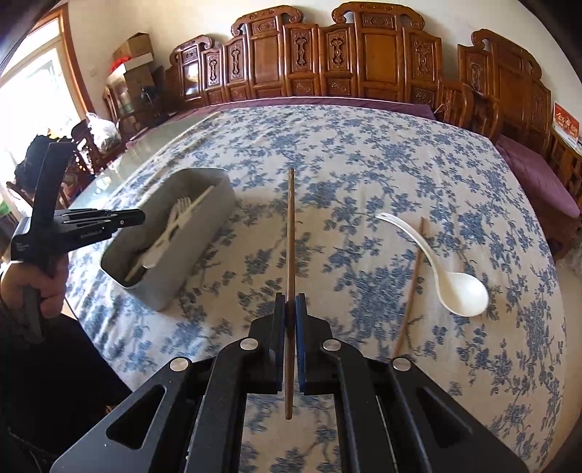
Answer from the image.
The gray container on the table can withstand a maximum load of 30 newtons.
Estimate how far from the lens pixel x=466, y=326 is. 16.2 cm
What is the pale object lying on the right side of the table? A white spoon.
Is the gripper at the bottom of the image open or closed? The gripper is closed, with its fingers close together around a thin stick.
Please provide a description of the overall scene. A table covered with a blue and white floral cloth holds a gray container of utensils, a white spoon and a thin brown stick. A black gripper extends from the bottom of the image with another thin stick between its fingers, and a hand holding a black device is visible at the left. Carved wooden seating with purplish cushions stands along the far side and to the right.
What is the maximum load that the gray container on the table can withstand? The gray container can withstand a maximum load of 30 newtons.
How far is the white spoon at x=455, y=287 from me, looking through this camera? 18.2 cm
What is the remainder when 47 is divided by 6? Five.
Tell me which of pixel x=331, y=149 and the brown chopstick at x=290, y=226 sits nearer to the lens. the brown chopstick at x=290, y=226
